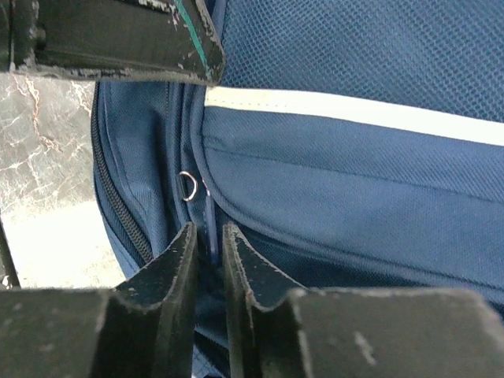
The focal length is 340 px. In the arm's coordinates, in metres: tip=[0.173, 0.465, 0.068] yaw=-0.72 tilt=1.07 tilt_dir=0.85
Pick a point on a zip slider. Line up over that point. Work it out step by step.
Zip slider: at (212, 228)
Where the gripper would land: (210, 228)
Error right in the picture ~ 0.001 m
Error up in the picture ~ 0.000 m
Picture right, in the arm's axes = (cos(yaw), sin(yaw)) = (cos(-0.72), sin(-0.72)) = (0.752, -0.659)
Picture up, in the arm's axes = (-sin(yaw), cos(yaw)) = (0.659, 0.752)
Move = error right * picture right + error up * picture up = 0.001 * (0.752, -0.659) + 0.000 * (0.659, 0.752) = (0.001, -0.001) m
Target = tip + move = (0.173, 0.465) + (0.001, -0.001) = (0.174, 0.464) m
Distance to move = sqrt(0.001**2 + (-0.001)**2) = 0.001 m
Lined up to begin with (within 0.02 m)? 0.001 < 0.02, so yes
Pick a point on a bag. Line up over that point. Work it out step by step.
Bag: at (362, 143)
Where the gripper would land: (210, 228)
Error right in the picture ~ 0.057 m
Error up in the picture ~ 0.030 m
Picture right, in the arm's axes = (cos(yaw), sin(yaw)) = (cos(-0.72), sin(-0.72)) = (0.752, -0.659)
Picture up, in the arm's axes = (-sin(yaw), cos(yaw)) = (0.659, 0.752)
Move = error right * picture right + error up * picture up = 0.057 * (0.752, -0.659) + 0.030 * (0.659, 0.752) = (0.063, -0.015) m
Target = tip + move = (0.173, 0.465) + (0.063, -0.015) = (0.236, 0.450) m
Distance to move = sqrt(0.063**2 + (-0.015)**2) = 0.065 m
Lined up to begin with (within 0.02 m)? 0.065 >= 0.02, so no
